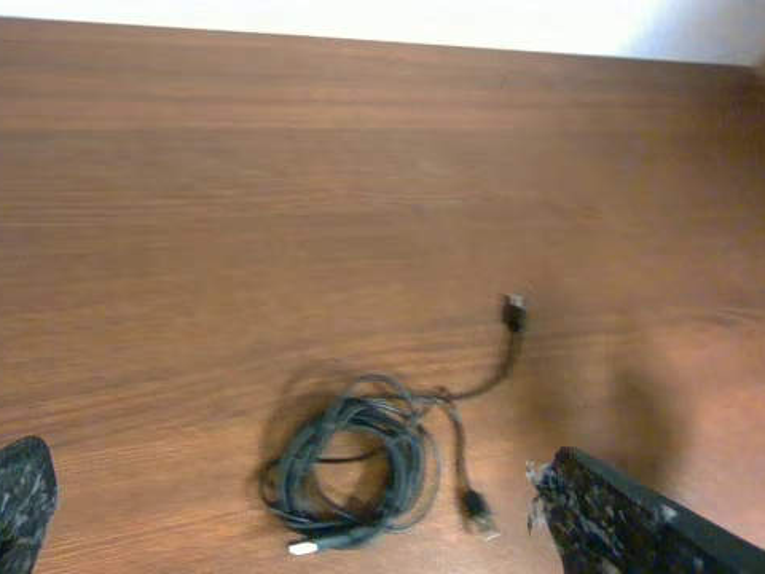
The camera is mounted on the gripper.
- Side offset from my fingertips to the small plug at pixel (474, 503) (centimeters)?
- 12 centimeters right
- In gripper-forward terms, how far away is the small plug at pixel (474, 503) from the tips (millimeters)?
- 197 millimeters
